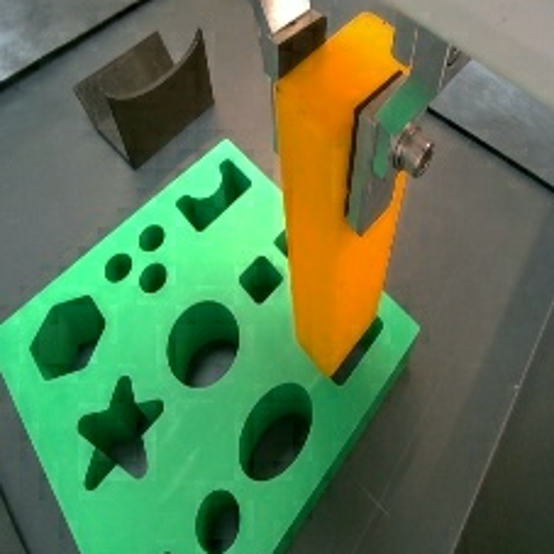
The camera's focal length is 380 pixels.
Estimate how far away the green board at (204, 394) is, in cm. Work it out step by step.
Physical span ≈ 23.0 cm
Opposite edges: (73, 267), (313, 500)
Span in pixels = √((313 - 73)² + (500 - 267)²) = 334 px
Distance from the camera = focal length · physical span / span in pixels = 380 · 23.0 / 334 = 26.2 cm
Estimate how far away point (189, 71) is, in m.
0.430
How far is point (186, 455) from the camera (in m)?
0.243
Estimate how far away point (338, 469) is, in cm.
27.4
